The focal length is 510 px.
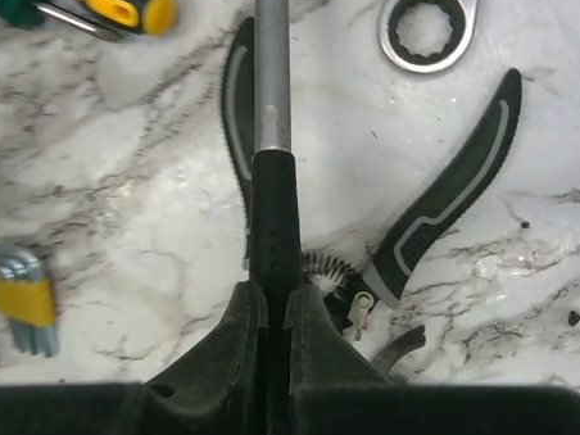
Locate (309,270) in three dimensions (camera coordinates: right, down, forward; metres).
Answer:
(0.009, 0.023, 0.221)

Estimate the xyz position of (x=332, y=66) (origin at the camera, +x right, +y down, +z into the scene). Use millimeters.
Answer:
(18, -62, 209)

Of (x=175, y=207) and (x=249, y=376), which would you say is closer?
(x=249, y=376)

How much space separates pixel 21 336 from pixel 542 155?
10.20 inches

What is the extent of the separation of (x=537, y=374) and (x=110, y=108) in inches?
8.76

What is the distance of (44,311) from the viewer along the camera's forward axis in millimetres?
246

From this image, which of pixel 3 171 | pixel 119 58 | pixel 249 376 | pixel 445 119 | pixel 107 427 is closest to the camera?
pixel 107 427

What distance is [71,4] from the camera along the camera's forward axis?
22.6 cm

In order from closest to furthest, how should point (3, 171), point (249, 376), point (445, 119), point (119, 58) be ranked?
1. point (249, 376)
2. point (445, 119)
3. point (119, 58)
4. point (3, 171)

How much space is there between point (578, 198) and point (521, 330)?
6.0cm

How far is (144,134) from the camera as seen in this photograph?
0.758 ft

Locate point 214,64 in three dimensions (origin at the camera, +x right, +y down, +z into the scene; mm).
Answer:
(-32, -66, 219)

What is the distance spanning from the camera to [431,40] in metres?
0.20

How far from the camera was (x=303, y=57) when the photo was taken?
211 millimetres

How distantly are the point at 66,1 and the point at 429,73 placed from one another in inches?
6.36

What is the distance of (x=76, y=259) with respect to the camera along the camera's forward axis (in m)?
0.25

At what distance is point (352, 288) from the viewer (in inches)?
8.42

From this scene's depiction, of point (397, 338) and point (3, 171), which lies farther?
point (3, 171)

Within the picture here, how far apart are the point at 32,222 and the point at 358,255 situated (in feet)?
0.53

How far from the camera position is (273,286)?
0.453 feet

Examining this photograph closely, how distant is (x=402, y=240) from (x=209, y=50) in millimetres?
115

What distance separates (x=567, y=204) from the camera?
19.8 centimetres

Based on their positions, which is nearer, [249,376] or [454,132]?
[249,376]
